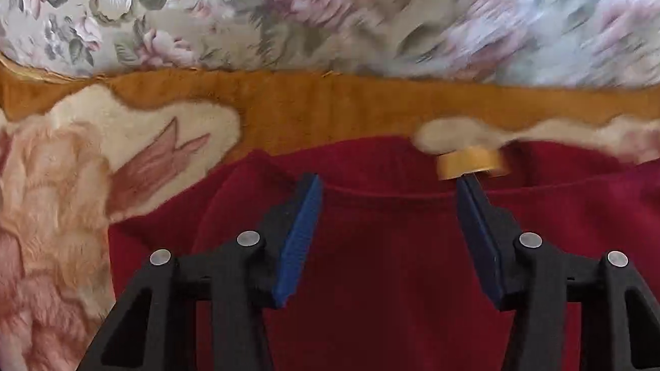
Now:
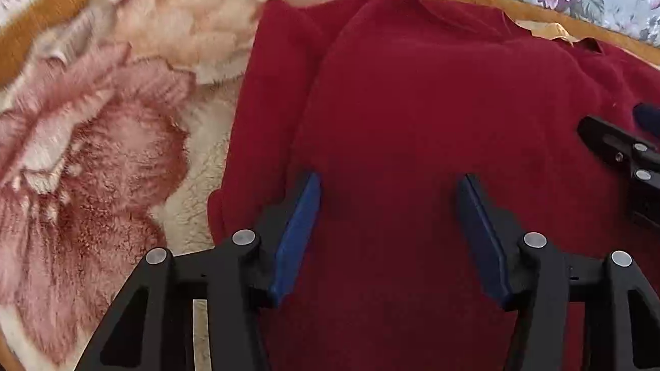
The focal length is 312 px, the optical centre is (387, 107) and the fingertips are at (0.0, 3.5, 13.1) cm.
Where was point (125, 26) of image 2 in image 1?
[8, 206]
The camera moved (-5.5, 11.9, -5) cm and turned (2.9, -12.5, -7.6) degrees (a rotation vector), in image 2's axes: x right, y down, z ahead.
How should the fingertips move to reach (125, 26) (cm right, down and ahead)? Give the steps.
In image 1: (8, 206)
Lens distortion: too large to triangulate
Depth by eye: about 19.7 cm
Right of the camera: about -23.4 cm
Down from the camera: about -7.2 cm
From the fingertips = (right, down, depth) - fingertips = (-23.4, -7.2, 19.7) - (0.0, 3.5, 13.1) = (-23.4, -10.7, 6.6) cm
If I closed now, would that point be between the fingertips? no
